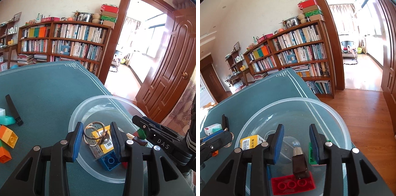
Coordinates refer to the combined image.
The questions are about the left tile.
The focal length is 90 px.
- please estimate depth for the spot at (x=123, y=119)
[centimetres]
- 27 cm
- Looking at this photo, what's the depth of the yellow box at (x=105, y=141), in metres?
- 0.14 m
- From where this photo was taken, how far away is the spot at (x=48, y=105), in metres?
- 0.23 m
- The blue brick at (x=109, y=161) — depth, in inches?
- 6 in
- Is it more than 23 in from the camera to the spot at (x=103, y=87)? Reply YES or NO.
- NO
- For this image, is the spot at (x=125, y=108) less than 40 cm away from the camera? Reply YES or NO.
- YES
